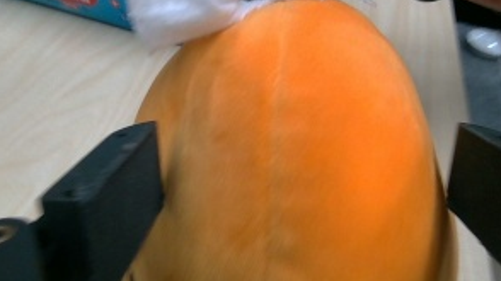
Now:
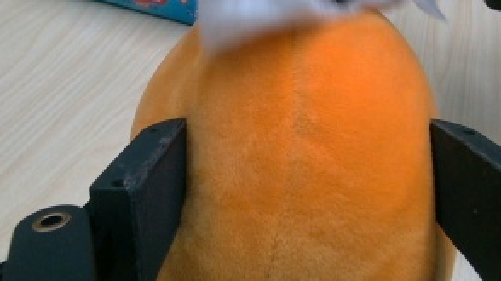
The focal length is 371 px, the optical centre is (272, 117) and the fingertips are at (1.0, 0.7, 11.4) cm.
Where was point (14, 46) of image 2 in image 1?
out of view
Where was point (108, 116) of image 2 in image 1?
[23, 128]
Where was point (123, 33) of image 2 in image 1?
[49, 34]
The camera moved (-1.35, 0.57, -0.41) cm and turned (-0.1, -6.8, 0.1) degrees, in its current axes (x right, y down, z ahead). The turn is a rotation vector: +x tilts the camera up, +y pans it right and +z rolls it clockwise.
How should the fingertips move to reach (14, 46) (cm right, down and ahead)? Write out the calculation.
Same point in image 1: out of view, so can't triangulate
Estimated depth ≈ 27.6 cm
Right of the camera ≈ -19.4 cm
Down from the camera ≈ -5.3 cm
From the fingertips = (right, down, depth) - fingertips = (-19.4, -5.3, 27.6) - (1.0, 0.7, 11.4) = (-20.4, -6.0, 16.2) cm
Between the fingers? no
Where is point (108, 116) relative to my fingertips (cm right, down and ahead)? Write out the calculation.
Same point in image 1: (23, 128)
Lens distortion: small
Without the rotation = (23, 128) rotated by (0.1, 6.8, -0.1) degrees = (82, 127)
Parallax in x = 82 - 108 = -26 px
Pixels from centre = 82 - 272 = -190 px
Depth = (focal length × move right - pixels from centre × move ahead) / parallax = (371 × (-1.35) - (-190) × (-0.41)) / (-26) = (-500.85 - 77.9) / (-26) = -578.75 / (-26) = 22.3 cm
Right of the camera = (x - centre x) × depth / focal length = (108 - 272) × 22.3 / 371 = -9.9 cm
Down from the camera = (y - centre y) × depth / focal length = (116 - 117) × 22.3 / 371 = -0.1 cm
From the fingertips = (right, down, depth) - fingertips = (-9.9, -0.1, 22.3) - (1.0, 0.7, 11.4) = (-10.9, -0.8, 10.9) cm
Between the fingers? no
